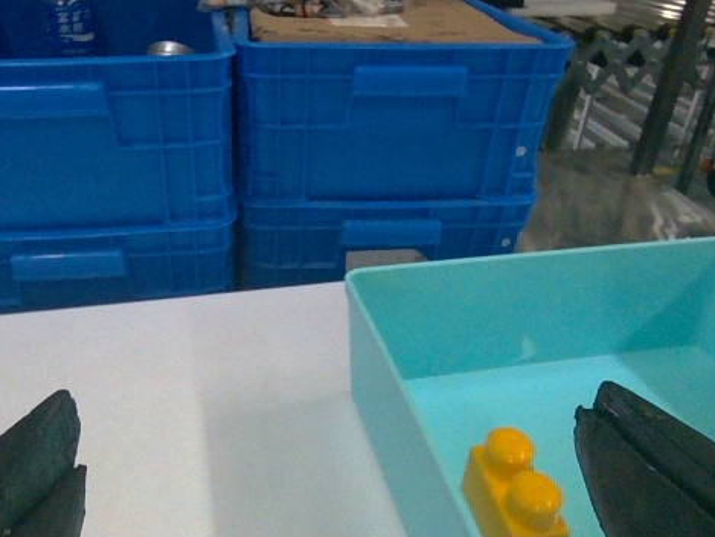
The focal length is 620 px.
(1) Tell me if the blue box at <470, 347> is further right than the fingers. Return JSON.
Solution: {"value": true}
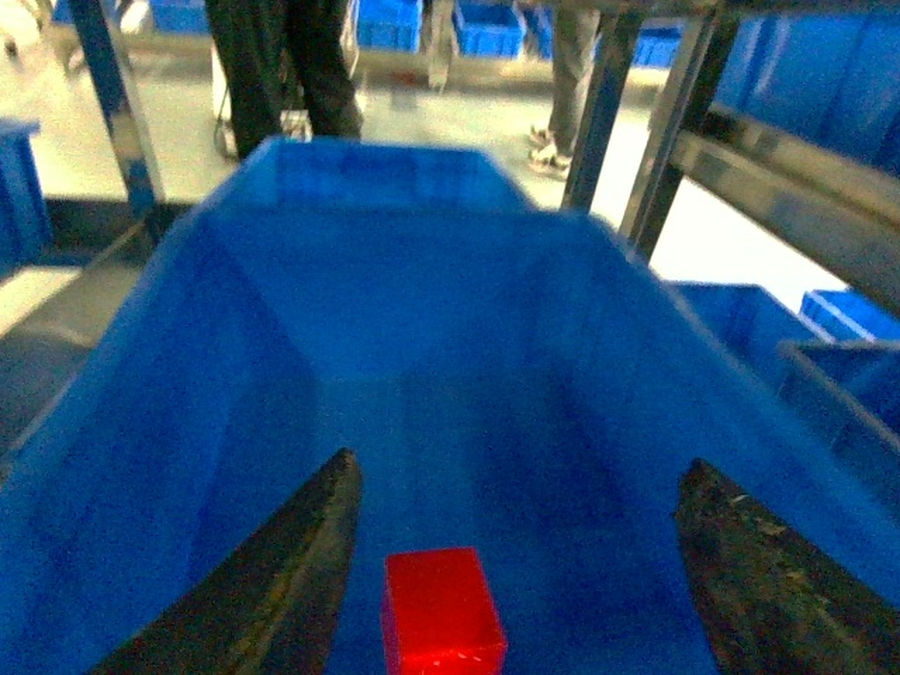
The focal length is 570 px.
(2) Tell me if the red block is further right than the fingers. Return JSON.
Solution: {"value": false}
